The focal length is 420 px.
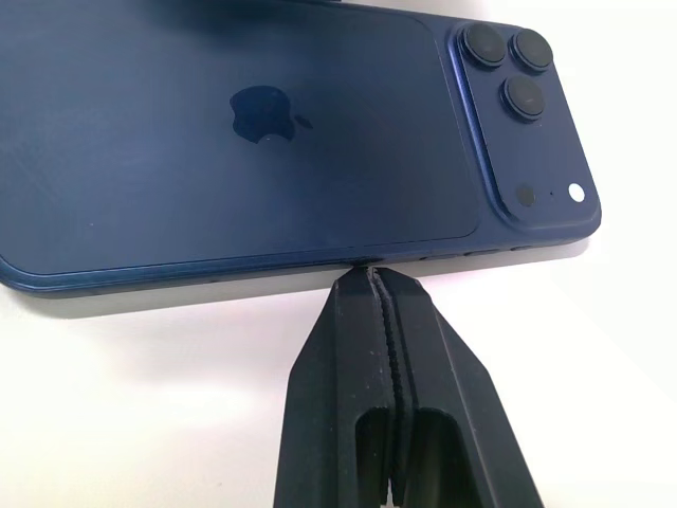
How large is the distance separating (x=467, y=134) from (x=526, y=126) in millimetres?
20

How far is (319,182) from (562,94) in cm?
8.7

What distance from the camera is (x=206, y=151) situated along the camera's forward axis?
89mm

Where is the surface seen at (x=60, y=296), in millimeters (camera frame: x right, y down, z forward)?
(-51, 8, 78)

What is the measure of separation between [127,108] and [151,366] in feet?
0.178

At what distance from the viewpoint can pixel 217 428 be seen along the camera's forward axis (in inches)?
3.29

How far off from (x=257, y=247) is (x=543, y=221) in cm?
7.4

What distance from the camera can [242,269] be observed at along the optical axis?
84 millimetres

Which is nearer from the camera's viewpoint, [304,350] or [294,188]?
[304,350]

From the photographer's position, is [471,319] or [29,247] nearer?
[29,247]

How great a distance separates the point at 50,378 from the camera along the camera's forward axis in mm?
80

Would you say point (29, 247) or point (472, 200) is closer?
point (29, 247)

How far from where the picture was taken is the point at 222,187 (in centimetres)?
8.7

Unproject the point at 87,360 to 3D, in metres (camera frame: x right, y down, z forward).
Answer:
(-0.049, 0.021, 0.083)

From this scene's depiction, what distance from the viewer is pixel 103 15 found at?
91mm

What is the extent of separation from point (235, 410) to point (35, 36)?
0.088 m

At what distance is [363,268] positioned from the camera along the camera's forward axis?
0.305 feet

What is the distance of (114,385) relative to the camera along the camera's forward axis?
8.2cm

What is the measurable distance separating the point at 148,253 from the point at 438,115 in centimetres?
8.0

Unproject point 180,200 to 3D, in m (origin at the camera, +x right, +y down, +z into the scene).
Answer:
(-0.031, -0.011, 0.084)

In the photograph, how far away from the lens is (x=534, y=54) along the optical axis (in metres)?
0.124
